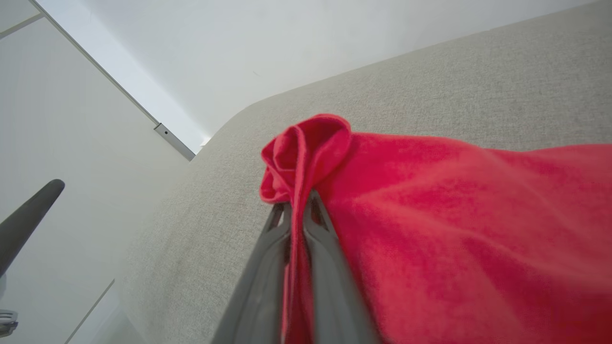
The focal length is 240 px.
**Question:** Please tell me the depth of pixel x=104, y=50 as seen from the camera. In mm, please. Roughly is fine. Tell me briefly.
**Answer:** The distance between the lens and pixel x=104, y=50 is 975mm.

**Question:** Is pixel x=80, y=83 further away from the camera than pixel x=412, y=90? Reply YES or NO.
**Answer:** YES

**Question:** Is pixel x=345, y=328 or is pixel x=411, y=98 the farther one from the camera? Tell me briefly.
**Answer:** Of the two, pixel x=345, y=328 and pixel x=411, y=98, the farther is pixel x=411, y=98.

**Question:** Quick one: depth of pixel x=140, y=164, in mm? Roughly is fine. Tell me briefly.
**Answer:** Along the camera's viewing axis, pixel x=140, y=164 is 1150mm out.

